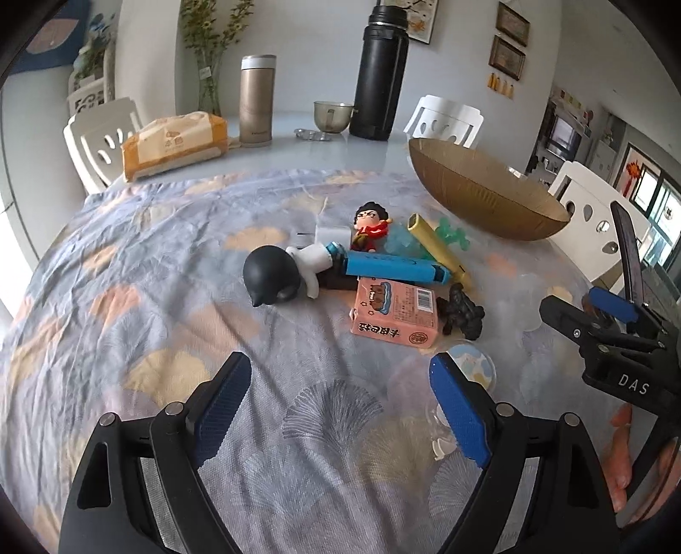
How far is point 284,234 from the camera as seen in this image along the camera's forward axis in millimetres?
239

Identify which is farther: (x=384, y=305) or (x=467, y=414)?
(x=384, y=305)

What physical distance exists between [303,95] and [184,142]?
0.71 meters

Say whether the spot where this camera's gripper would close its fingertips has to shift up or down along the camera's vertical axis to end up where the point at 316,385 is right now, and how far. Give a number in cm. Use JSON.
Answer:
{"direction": "down", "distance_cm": 2.2}

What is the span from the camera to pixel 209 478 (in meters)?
0.09

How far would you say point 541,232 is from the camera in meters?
0.24

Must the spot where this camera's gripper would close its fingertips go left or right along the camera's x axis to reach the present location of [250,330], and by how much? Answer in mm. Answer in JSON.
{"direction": "left", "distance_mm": 56}

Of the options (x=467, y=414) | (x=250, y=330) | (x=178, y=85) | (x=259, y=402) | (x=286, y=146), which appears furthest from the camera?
(x=178, y=85)

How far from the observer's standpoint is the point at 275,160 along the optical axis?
0.39 metres

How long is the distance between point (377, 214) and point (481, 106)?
1.31 meters

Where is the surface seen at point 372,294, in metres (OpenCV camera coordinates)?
(0.023, 0.006, 0.171)

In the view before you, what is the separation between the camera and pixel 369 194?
326mm

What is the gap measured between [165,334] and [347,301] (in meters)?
0.13

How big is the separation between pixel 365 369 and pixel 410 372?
29 millimetres

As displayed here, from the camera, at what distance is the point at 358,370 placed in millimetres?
150

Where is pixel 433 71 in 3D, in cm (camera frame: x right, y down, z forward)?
(42.3, -94.1, 81.2)

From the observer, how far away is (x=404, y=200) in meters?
0.33

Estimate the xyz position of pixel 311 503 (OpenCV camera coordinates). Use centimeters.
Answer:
(-1.2, 10.3, 9.2)

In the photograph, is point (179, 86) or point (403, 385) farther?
point (179, 86)

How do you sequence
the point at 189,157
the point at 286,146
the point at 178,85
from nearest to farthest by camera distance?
the point at 189,157 → the point at 286,146 → the point at 178,85

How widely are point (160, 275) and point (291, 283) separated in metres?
0.12

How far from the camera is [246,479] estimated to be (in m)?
0.10

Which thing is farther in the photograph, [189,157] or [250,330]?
[189,157]

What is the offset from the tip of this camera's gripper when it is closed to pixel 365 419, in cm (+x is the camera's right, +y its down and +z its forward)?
(1.6, 3.8, -0.2)

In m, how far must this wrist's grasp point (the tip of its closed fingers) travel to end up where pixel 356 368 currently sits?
0.03

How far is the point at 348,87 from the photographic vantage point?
2.707 ft

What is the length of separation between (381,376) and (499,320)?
4.86 inches
